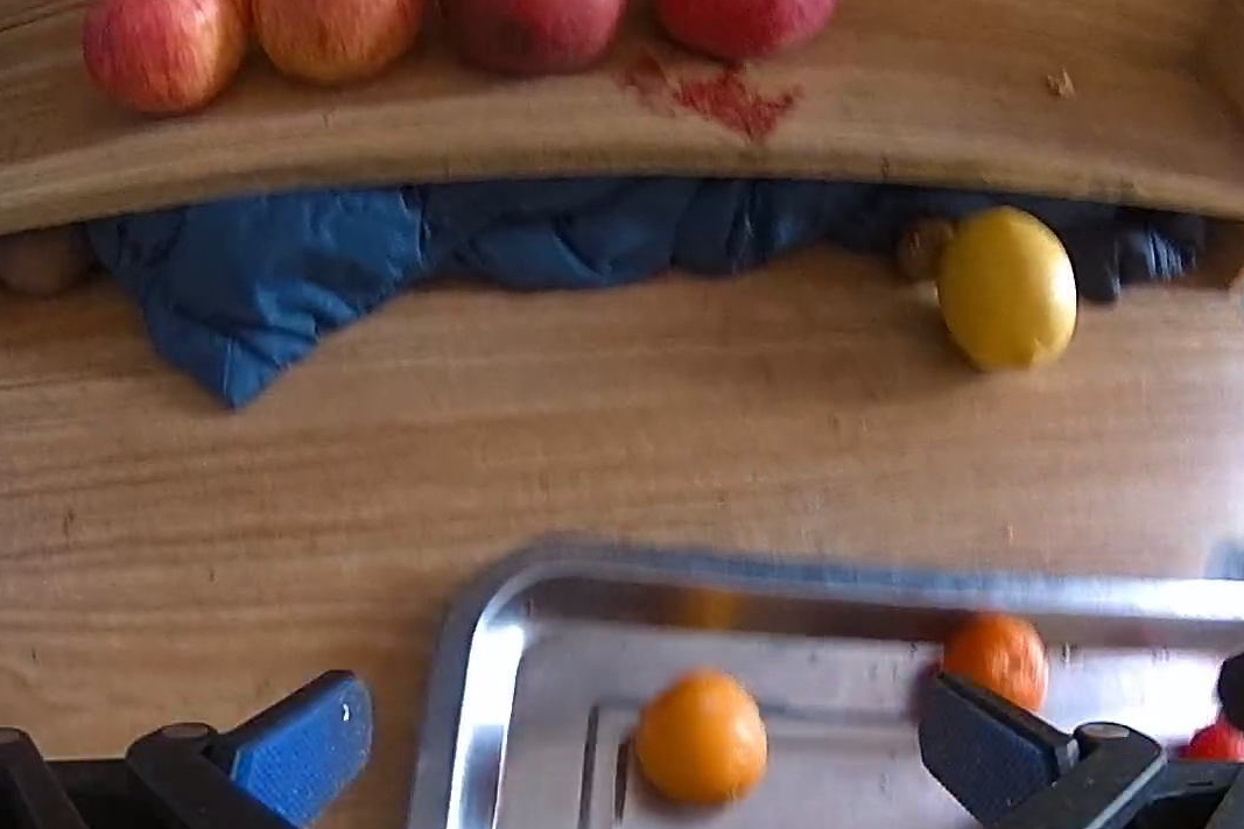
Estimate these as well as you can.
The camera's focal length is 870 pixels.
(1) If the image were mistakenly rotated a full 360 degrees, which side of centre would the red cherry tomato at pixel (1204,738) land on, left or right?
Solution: right
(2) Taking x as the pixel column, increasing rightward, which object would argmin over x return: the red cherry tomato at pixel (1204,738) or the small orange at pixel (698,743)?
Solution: the small orange
